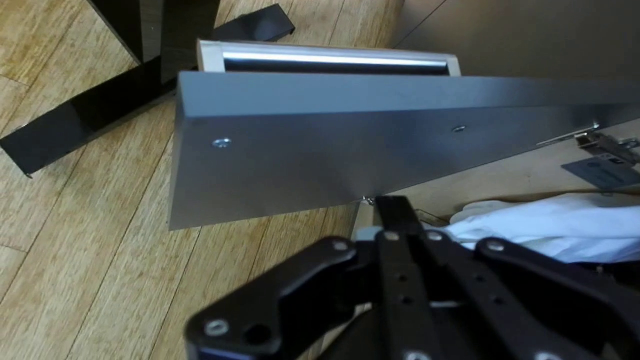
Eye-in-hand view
measured depth of the surface at (29, 43)	29.1 inches
the surface at (29, 43) to the surface at (130, 333) straight line	24.2 inches
range to the surface at (414, 41)	34.5 inches
estimated depth of the surface at (130, 333)	28.3 inches
the surface at (128, 151) depth estimate	30.6 inches
lens-to-surface at (388, 289) distance	3.6 inches
